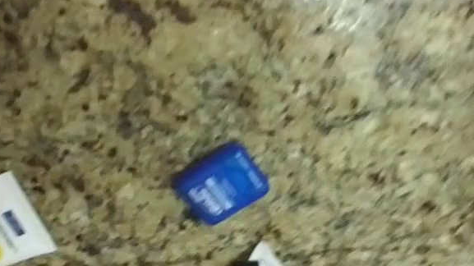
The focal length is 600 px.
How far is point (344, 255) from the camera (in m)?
0.443
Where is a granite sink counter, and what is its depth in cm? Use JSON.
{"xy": [62, 82], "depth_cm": 35.0}
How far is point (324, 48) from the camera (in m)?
0.370
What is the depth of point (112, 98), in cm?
36.0
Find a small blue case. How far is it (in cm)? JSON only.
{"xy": [221, 182], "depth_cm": 38.0}
